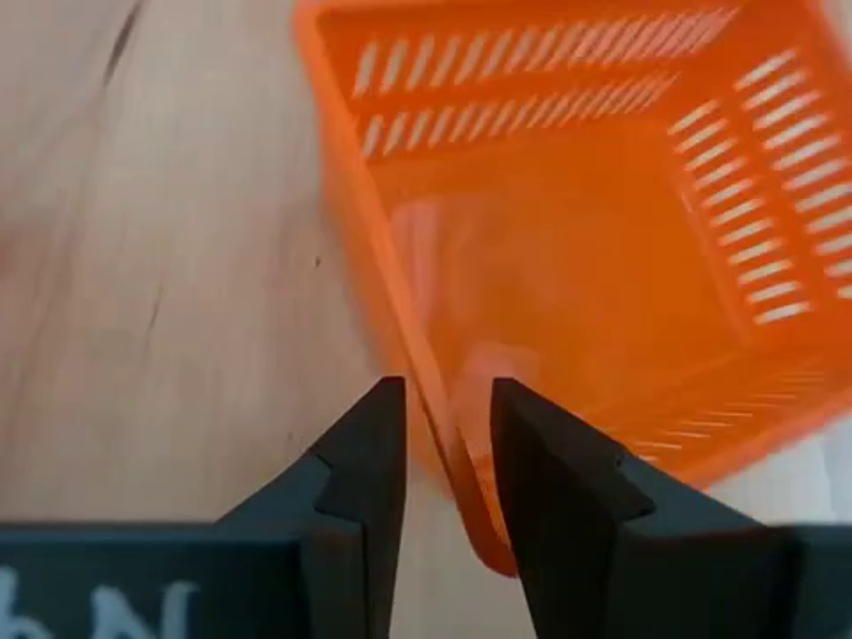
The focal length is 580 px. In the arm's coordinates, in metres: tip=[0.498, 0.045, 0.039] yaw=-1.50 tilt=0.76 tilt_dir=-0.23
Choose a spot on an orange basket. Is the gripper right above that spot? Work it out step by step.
Orange basket: pixel (643, 238)
Where the gripper would land: (386, 451)
Gap right in the picture ≈ 0.090 m
Gap up in the picture ≈ 0.076 m
Picture right, in the arm's axes = (cos(yaw), sin(yaw)) = (cos(-1.50), sin(-1.50)) = (0.071, -0.997)
Picture up, in the arm's axes = (-sin(yaw), cos(yaw)) = (0.997, 0.071)
Move = gap right × picture right + gap up × picture up = 0.090 × (0.071, -0.997) + 0.076 × (0.997, 0.071) = (0.082, -0.084) m
Goal = tip + move = (0.498, 0.045) + (0.082, -0.084) = (0.580, -0.039) m
Length of the move = √(0.082² + (-0.084)²) = 0.117 m
Lined up (within 0.02 m)? 0.117 ≥ 0.02, so no
